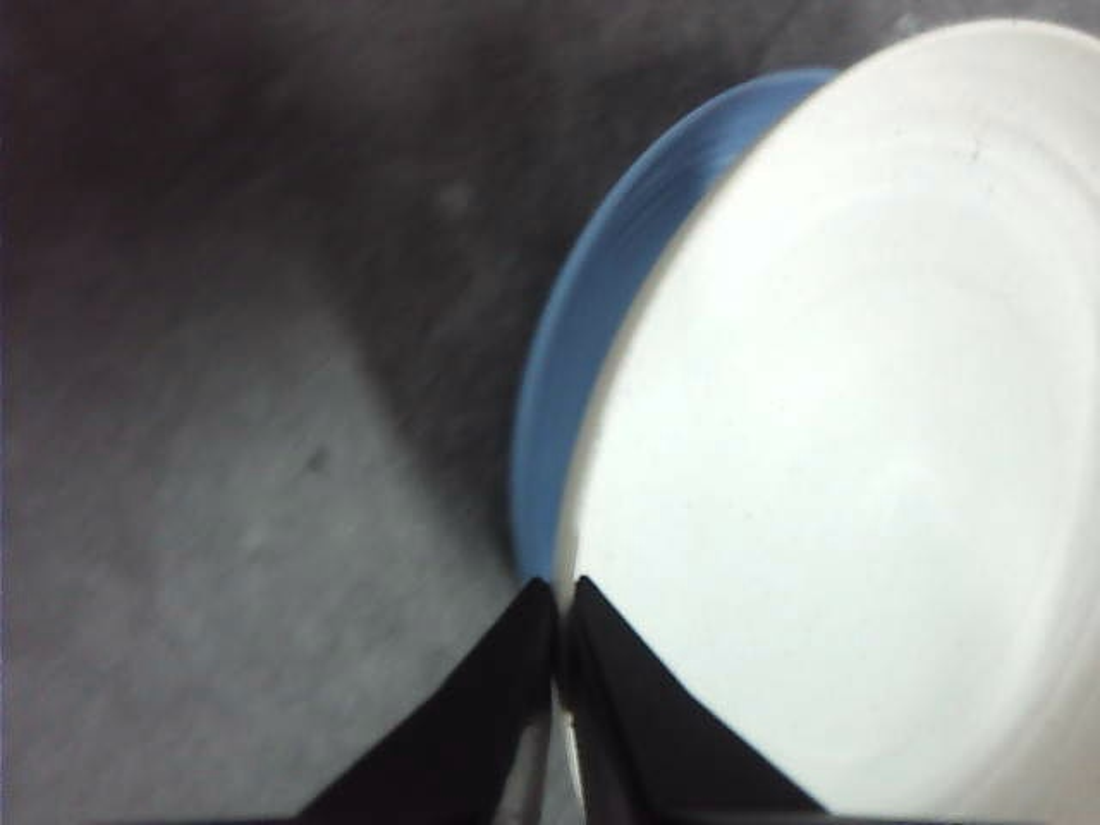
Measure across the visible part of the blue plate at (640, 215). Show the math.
True span ≈ 12.3 cm
Opposite edges: (510, 502), (747, 83)
Span in pixels = √((747 - 510)² + (502 - 83)²) = 481 px
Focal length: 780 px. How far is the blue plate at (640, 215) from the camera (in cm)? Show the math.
Distance = focal length × true span / span in pixels = 780 × 12.3 / 481 = 19.9 cm
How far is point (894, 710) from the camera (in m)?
0.20
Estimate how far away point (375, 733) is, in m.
0.20
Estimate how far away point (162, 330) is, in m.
0.16
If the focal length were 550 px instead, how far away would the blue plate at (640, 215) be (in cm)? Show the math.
Distance = focal length × true span / span in pixels = 550 × 12.3 / 481 = 14.1 cm
